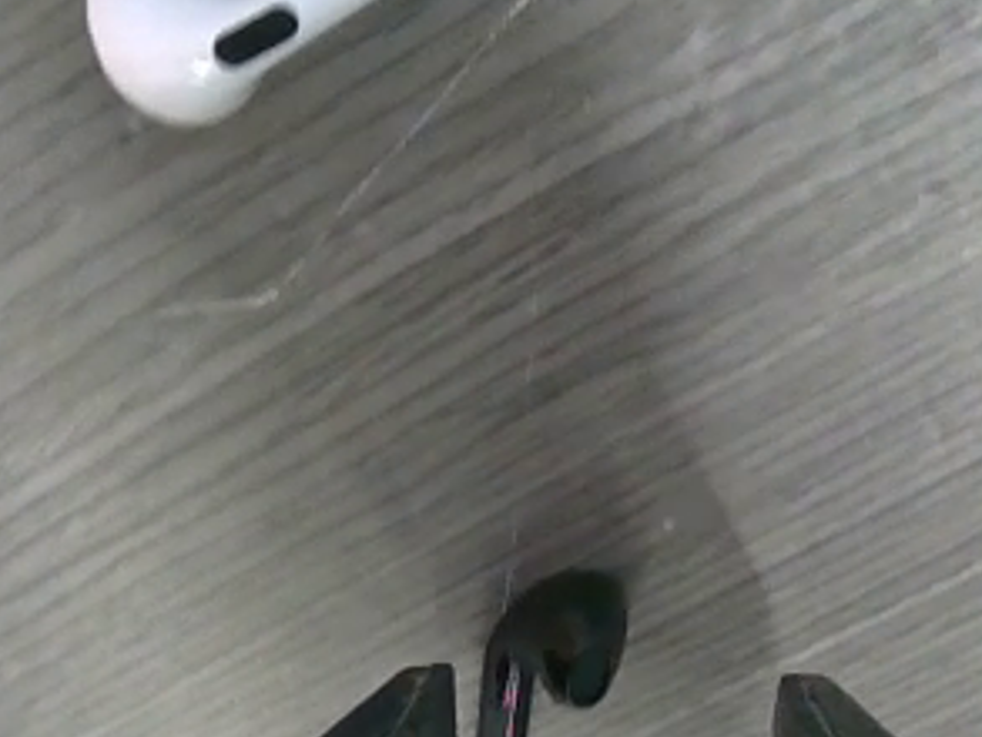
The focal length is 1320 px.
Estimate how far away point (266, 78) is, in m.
0.127
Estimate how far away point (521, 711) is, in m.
0.158
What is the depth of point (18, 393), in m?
0.140
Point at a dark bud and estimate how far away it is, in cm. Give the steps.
Position in the image: (551, 644)
Edges: (484, 667), (607, 684)
Size in pixels = √((607 − 484)² + (684 − 667)²) = 124 px
Real size ≈ 1.5 cm
Distance = focal length × real size ÷ size in pixels = 1320 × 1.5 ÷ 124 = 16.0 cm
